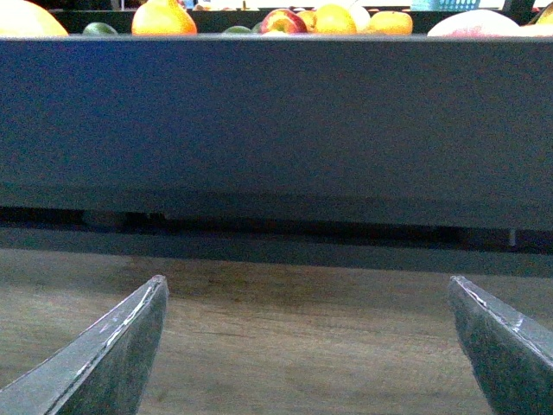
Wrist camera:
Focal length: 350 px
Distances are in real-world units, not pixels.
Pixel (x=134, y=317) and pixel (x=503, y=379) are 3.4 inches apart.
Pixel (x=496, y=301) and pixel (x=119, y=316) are 3.6 inches apart.
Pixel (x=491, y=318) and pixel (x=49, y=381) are 3.7 inches apart.
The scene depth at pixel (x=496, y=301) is 3.4 inches.
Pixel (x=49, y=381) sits 2.4 inches from the camera.
